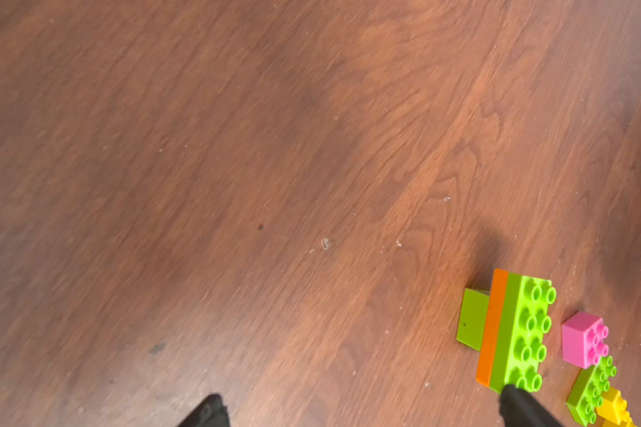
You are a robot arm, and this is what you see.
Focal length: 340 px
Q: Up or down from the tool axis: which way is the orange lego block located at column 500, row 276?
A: Down
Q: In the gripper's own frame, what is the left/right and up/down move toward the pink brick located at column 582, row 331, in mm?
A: Right by 175 millimetres and down by 123 millimetres
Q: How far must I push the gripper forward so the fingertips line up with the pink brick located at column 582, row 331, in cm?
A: Around 14.6 centimetres
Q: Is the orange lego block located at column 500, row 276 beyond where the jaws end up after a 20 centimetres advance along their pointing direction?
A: No
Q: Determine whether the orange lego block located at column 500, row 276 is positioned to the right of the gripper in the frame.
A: Yes
